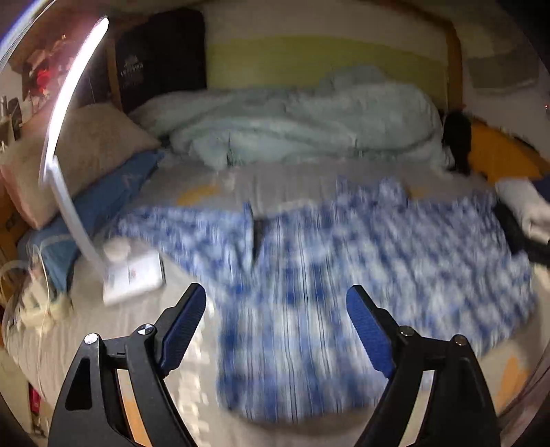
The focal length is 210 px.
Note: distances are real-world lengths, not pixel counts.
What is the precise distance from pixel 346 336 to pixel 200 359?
7.30 inches

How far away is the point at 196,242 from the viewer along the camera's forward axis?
39.2 cm

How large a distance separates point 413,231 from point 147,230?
584 mm

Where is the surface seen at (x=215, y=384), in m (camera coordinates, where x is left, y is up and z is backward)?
(0.068, -0.183, -0.195)

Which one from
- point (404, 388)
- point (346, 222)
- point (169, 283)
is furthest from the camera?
point (346, 222)

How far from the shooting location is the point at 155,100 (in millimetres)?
628

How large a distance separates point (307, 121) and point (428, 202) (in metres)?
0.454

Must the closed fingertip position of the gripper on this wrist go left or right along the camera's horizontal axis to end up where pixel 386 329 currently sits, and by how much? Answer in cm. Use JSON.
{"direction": "right", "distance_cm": 4.7}

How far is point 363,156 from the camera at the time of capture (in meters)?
0.673

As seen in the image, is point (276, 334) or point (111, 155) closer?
point (276, 334)

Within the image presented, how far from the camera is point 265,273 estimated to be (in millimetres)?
313

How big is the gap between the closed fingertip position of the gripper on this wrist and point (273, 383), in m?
0.146

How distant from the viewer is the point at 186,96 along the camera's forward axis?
2.082 ft

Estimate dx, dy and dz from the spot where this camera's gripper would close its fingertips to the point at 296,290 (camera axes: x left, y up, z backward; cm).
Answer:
(-3.3, -5.0, -15.7)

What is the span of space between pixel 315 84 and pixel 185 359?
111.3 cm

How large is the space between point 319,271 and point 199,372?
0.223 m

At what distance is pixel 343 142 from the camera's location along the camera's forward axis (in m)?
0.619

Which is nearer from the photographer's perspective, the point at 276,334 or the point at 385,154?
the point at 276,334

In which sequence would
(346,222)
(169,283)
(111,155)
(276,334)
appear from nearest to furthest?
1. (276,334)
2. (169,283)
3. (346,222)
4. (111,155)

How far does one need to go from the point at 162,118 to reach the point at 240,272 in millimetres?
676

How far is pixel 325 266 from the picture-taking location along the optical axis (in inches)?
12.70

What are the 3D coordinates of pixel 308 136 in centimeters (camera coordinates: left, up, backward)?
(-11.1, 29.3, -61.1)

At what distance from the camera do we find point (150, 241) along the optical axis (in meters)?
0.400

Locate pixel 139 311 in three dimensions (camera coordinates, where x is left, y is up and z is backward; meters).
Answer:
(0.207, -0.126, -0.262)

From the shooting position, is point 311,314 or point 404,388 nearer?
point 404,388

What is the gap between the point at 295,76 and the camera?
2.664 feet

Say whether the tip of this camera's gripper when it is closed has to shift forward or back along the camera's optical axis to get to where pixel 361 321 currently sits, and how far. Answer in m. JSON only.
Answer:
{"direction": "back", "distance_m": 0.037}
